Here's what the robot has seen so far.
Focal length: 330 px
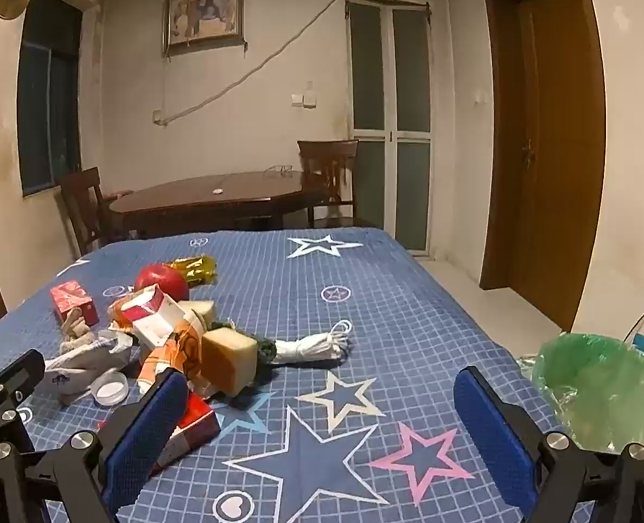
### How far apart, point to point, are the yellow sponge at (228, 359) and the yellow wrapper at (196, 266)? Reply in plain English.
Around 0.29 metres, point to point.

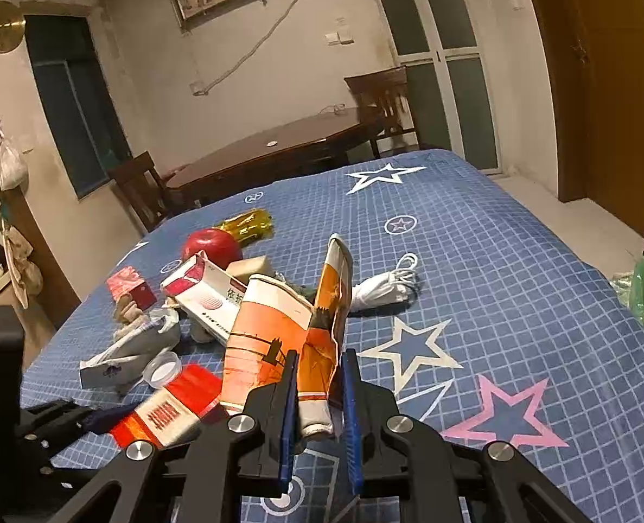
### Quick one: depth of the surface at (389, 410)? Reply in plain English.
Roughly 0.08 metres.

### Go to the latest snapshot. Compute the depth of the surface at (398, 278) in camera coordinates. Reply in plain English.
Its depth is about 0.28 metres.

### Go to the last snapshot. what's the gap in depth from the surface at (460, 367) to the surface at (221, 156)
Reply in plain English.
It's 1.40 metres deeper.

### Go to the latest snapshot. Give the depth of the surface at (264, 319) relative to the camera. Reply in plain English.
0.13 metres, roughly.

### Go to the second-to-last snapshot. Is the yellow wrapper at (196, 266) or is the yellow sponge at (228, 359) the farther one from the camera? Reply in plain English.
The yellow wrapper is the farther one.

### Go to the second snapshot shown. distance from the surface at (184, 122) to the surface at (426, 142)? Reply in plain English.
approx 1.83 metres

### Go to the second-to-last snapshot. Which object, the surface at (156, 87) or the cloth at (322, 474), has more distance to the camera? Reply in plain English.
Farther: the surface at (156, 87)

